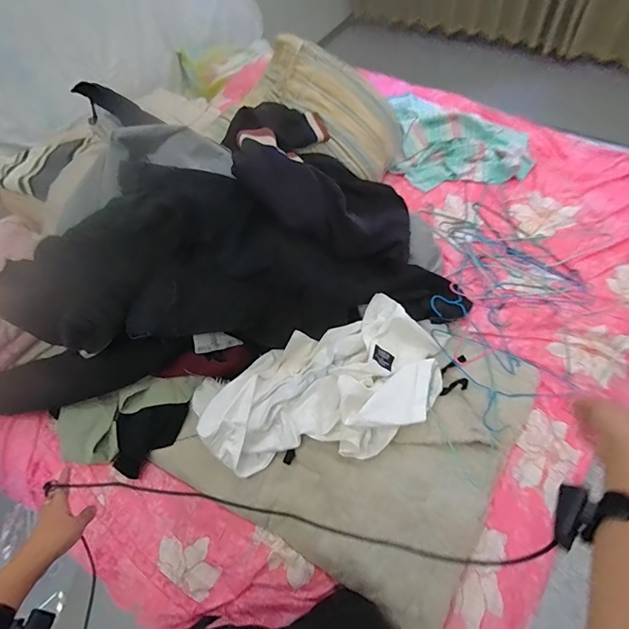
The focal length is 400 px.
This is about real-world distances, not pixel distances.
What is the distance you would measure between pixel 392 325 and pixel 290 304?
0.27m

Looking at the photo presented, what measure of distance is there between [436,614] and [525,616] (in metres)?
0.20

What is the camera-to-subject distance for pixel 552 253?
3.947 ft

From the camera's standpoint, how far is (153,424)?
103.1 cm

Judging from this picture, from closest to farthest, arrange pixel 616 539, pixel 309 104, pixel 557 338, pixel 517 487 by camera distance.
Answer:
pixel 616 539, pixel 517 487, pixel 557 338, pixel 309 104

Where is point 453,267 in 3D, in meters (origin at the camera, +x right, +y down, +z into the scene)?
(0.416, -0.140, 1.199)

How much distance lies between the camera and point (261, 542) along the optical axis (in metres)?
0.93

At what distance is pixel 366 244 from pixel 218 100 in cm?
109.7

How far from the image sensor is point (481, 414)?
953 mm

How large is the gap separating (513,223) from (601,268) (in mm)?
277

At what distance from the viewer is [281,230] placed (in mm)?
1006

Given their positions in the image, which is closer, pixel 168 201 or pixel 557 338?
pixel 168 201

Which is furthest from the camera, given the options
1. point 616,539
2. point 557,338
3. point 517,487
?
point 557,338

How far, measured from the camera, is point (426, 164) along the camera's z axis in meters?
1.39

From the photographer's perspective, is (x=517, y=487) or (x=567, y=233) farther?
(x=567, y=233)

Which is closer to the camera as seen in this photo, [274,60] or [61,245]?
[61,245]

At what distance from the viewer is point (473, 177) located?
1.36 meters

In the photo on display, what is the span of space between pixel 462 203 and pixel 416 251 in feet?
1.16

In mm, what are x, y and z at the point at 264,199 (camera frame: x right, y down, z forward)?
(-124, -290, 1001)

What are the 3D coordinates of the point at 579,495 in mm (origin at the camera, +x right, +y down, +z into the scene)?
(301, 206, 457)

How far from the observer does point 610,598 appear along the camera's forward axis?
0.35m

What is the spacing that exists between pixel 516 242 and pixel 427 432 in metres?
0.69

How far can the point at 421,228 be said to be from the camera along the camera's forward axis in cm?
109.3
